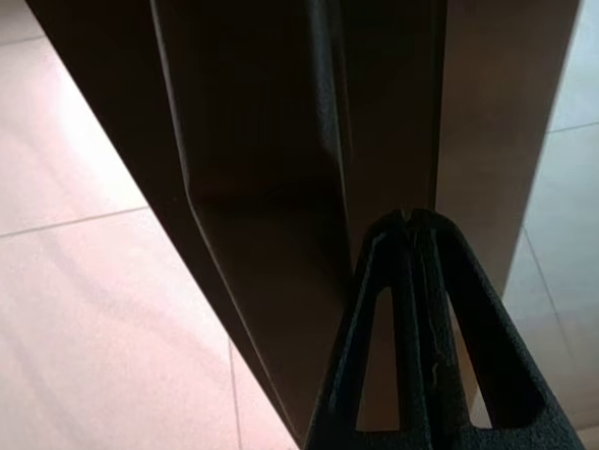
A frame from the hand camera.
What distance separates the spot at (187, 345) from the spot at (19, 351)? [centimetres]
Roughly 31 cm.
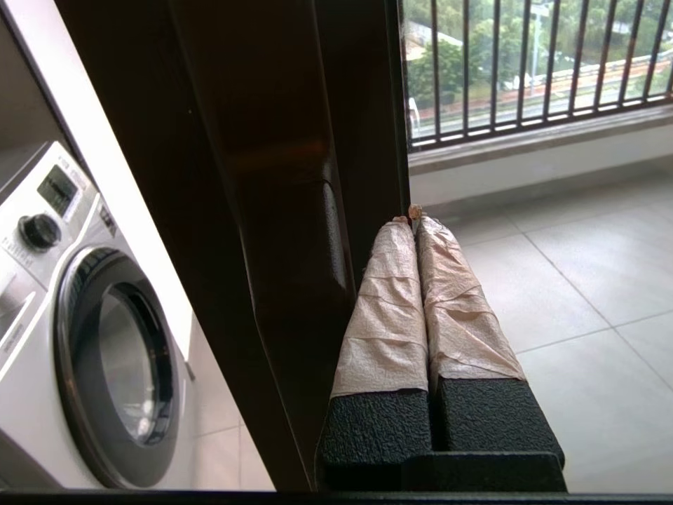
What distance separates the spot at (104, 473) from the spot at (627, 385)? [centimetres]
Roughly 131 cm.
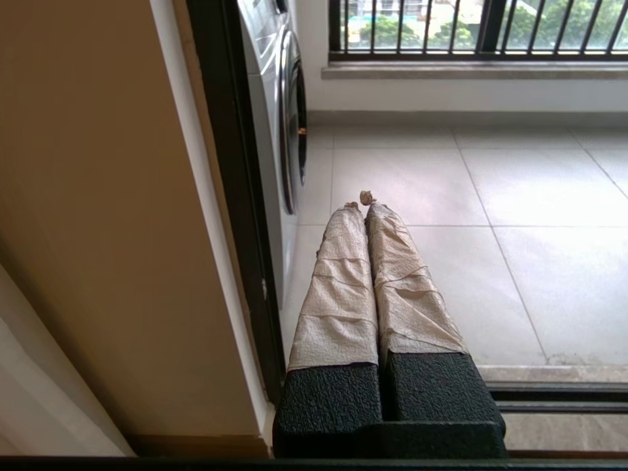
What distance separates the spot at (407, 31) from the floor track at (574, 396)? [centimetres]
Roughly 179 cm.
